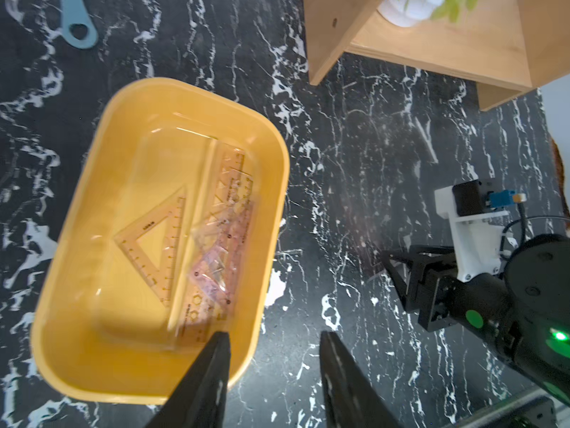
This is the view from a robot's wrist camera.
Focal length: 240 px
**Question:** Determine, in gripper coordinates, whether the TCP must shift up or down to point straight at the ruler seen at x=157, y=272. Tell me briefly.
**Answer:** It's down in the gripper's frame.

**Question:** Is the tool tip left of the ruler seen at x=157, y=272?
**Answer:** Nope

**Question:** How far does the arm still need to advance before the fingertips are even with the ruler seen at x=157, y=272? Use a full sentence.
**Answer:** The forward offset of the ruler seen at x=157, y=272 from the gripper's fingertips along the gripper's pointing direction is 5.0 inches.

